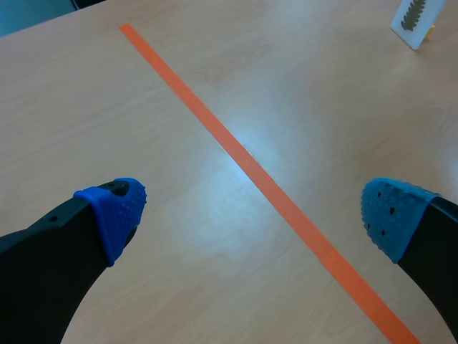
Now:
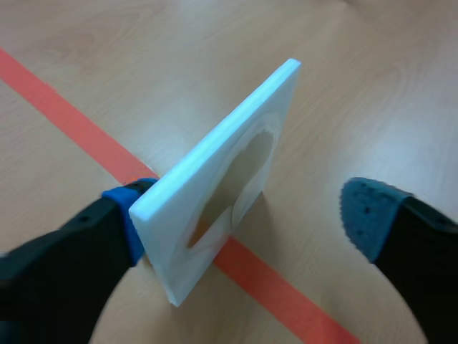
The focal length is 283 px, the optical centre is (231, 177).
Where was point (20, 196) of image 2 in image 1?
[181, 157]
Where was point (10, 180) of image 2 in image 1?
[176, 147]
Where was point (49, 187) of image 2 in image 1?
[195, 154]
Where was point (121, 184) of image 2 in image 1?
[232, 159]
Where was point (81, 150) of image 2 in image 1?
[212, 137]
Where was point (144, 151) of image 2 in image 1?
[247, 143]
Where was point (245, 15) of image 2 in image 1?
[326, 58]
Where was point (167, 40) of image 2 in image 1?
[270, 73]
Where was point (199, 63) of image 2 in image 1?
[288, 91]
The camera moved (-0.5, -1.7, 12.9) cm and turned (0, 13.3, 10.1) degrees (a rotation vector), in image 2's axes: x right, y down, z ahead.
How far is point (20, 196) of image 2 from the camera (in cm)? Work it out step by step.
In image 1: (181, 157)
Lens distortion: small
With the camera's turn undone = (181, 157) rotated by (0, -13.3, -10.1) degrees = (106, 171)
Shift in x = 106 - 20 = 86 px
Pixels from centre = 106 - 231 = -125 px
Depth = (focal length * move right - pixels from centre * move ahead) / shift = (283 * (-0.5) - (-125) * 12.9) / 86 = (-141.5 - (-1612.5)) / 86 = 1471 / 86 = 17.1 cm
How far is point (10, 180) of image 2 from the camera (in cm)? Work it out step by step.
In image 1: (176, 147)
Lens distortion: small
With the camera's turn undone = (176, 147) rotated by (0, -13.3, -10.1) degrees = (99, 162)
Shift in x = 99 - 10 = 89 px
Pixels from centre = 99 - 231 = -132 px
Depth = (focal length * move right - pixels from centre * move ahead) / shift = (283 * (-0.5) - (-132) * 12.9) / 89 = (-141.5 - (-1702.8)) / 89 = 1561.3 / 89 = 17.5 cm
